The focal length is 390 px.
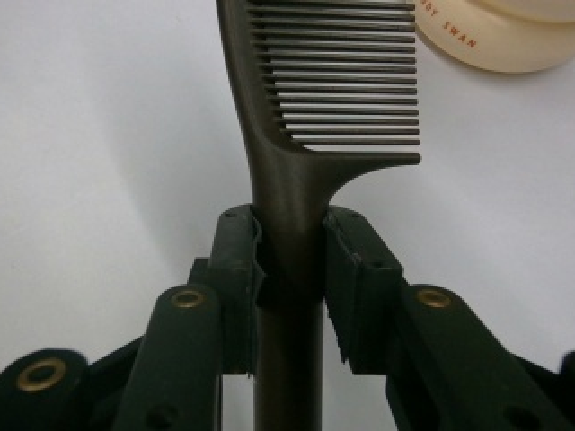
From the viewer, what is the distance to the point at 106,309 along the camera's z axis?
15.1 centimetres

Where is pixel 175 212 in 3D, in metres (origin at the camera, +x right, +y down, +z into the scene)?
(-0.049, -0.001, 0.167)

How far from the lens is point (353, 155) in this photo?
0.089 meters

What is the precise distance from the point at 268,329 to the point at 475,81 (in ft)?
0.593

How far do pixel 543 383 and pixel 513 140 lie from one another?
0.534 feet

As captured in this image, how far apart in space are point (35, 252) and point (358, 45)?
147mm

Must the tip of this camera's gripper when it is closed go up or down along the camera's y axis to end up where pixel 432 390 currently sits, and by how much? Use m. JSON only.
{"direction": "down", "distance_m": 0.018}

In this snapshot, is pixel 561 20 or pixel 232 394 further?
pixel 561 20

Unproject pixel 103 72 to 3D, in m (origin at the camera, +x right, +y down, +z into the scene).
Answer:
(-0.091, -0.071, 0.185)

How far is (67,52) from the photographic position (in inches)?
7.36

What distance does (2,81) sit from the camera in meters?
0.178

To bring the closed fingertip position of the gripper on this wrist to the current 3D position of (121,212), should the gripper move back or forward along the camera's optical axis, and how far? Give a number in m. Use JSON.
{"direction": "forward", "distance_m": 0.051}

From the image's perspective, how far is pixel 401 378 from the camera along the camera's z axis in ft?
0.227

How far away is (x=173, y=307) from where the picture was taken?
6.4 cm

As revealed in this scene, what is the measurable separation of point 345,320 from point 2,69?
0.671 ft

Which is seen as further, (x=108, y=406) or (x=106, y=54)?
(x=106, y=54)

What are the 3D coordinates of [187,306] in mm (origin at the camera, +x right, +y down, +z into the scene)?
(-17, 16, 66)

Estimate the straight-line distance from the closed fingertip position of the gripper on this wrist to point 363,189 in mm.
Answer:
78

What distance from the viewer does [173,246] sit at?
0.162m

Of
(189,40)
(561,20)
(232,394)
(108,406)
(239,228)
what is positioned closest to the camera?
(108,406)

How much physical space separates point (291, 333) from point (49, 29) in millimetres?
200

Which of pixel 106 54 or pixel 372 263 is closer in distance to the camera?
pixel 372 263

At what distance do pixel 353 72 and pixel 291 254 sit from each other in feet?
0.146

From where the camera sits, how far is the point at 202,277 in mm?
78

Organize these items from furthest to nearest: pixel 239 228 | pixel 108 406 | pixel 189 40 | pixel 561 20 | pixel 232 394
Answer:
1. pixel 189 40
2. pixel 561 20
3. pixel 232 394
4. pixel 239 228
5. pixel 108 406

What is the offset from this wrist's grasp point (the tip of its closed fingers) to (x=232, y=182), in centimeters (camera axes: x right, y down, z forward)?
(-2.5, -2.1, 6.2)

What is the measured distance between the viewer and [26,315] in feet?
0.480
